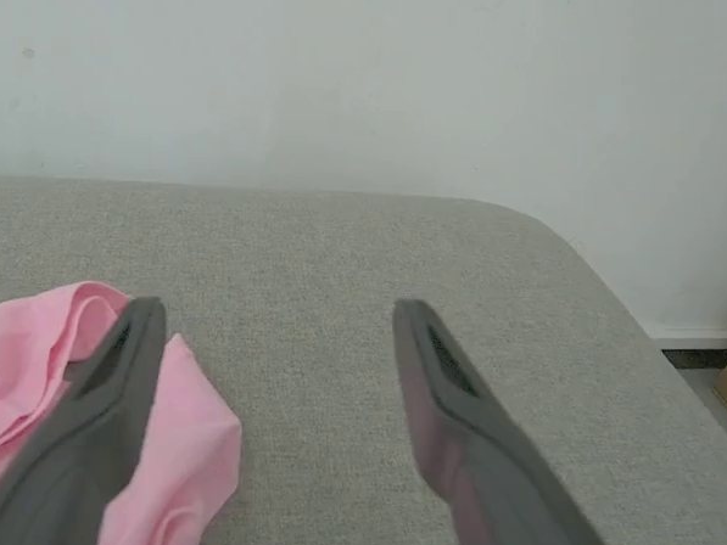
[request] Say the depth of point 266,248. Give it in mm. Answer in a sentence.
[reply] Measured from the camera, point 266,248 is 389 mm away.
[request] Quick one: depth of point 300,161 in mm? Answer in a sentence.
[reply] The camera is separated from point 300,161 by 597 mm.
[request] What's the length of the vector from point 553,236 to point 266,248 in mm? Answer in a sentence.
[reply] The segment joining point 553,236 and point 266,248 has a length of 251 mm.
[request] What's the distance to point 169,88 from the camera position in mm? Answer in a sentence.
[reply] By my estimate, point 169,88 is 519 mm from the camera.
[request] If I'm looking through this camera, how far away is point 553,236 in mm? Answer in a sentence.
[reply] The depth of point 553,236 is 514 mm.
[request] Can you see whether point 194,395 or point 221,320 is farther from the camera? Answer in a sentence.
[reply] Seen from the camera, of point 194,395 and point 221,320 the further one is point 221,320.
